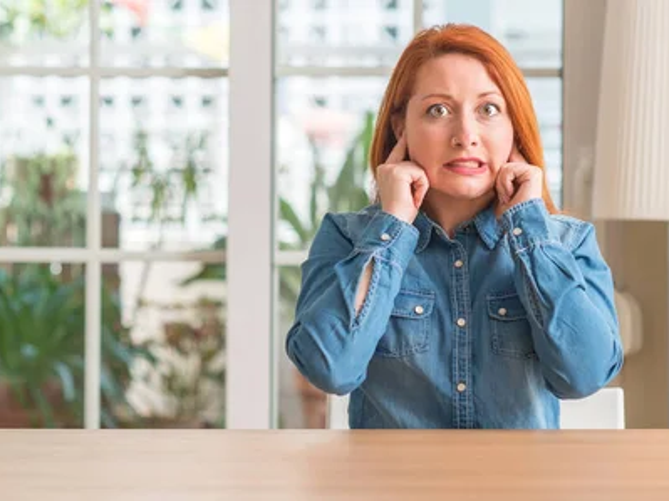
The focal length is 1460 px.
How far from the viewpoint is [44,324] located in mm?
3422

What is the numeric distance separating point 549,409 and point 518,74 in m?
0.43

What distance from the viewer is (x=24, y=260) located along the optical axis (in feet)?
10.9

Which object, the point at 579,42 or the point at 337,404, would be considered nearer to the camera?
the point at 337,404

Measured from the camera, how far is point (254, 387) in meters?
3.28

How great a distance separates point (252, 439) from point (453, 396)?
1.60 feet

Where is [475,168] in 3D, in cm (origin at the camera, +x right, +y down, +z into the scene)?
(18, -10, 184)

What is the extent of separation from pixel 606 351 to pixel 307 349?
0.36m

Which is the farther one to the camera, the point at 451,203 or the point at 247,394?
the point at 247,394

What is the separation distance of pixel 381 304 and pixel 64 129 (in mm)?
1750

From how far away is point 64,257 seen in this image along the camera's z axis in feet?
10.9

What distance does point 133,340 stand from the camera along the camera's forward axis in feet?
11.5

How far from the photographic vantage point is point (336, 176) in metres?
3.36

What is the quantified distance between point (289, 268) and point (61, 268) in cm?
53

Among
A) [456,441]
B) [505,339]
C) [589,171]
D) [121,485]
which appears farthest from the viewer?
[589,171]

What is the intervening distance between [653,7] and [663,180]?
34 cm

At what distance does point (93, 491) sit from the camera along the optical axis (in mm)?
1101

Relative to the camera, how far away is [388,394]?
183 centimetres

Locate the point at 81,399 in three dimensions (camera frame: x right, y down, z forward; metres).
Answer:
(-0.59, 0.35, 3.38)

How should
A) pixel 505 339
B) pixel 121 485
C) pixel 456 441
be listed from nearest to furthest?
pixel 121 485, pixel 456 441, pixel 505 339

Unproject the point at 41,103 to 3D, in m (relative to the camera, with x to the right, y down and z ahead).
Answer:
(-0.68, -0.34, 3.37)

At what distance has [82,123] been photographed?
11.0 feet
